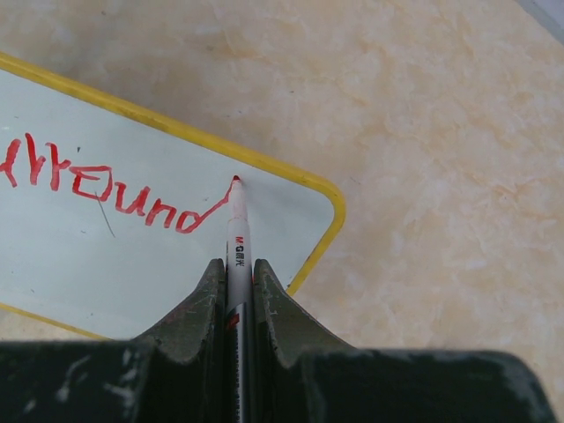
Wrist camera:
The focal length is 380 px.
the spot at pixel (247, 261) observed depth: 13.4 cm
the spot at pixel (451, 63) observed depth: 40.9 cm
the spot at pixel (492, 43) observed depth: 42.1 cm
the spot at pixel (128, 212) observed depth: 20.4 cm
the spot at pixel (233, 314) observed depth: 9.0 cm
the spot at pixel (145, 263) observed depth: 23.0 cm
